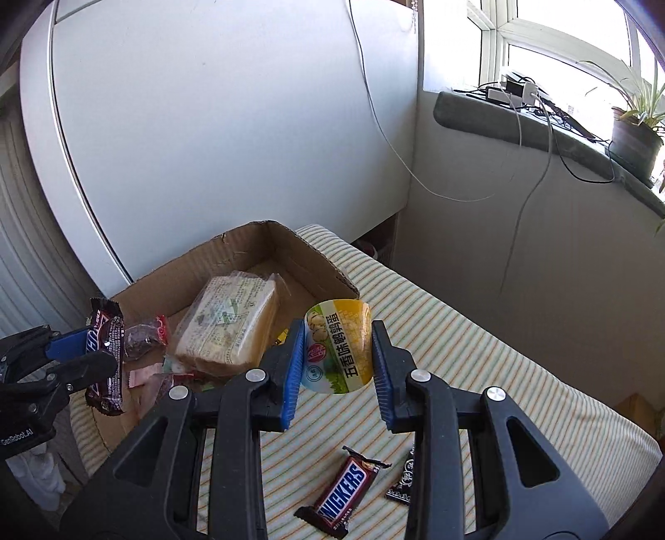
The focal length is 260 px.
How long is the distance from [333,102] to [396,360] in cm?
37.6

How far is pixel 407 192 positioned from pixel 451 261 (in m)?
0.213

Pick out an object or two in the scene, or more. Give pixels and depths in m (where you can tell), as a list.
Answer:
- striped cloth (498,362): 0.203 m
- yellow-green snack pouch (338,349): 0.101 m
- cardboard box (316,258): 0.246 m
- wrapped bread pack (229,320): 0.205 m
- small dark packet (405,482)

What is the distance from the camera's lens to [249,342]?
191mm

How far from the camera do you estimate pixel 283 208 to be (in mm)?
380

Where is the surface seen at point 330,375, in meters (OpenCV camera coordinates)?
(-0.002, 0.047, 0.099)

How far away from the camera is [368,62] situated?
33.1 centimetres

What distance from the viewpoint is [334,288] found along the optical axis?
0.236 m

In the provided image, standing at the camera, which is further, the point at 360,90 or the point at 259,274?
the point at 360,90

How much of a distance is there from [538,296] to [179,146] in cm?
70.4

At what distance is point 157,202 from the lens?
9.15 inches

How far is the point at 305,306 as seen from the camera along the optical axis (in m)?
0.267

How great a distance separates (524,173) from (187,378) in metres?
0.596

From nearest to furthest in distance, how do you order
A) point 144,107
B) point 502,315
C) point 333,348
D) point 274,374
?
1. point 274,374
2. point 333,348
3. point 144,107
4. point 502,315

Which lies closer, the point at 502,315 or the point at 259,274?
the point at 259,274

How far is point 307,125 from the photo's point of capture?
1.082ft

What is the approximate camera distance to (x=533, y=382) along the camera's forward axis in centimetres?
17.8

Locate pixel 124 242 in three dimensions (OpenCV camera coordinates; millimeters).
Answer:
(-239, -23, 219)
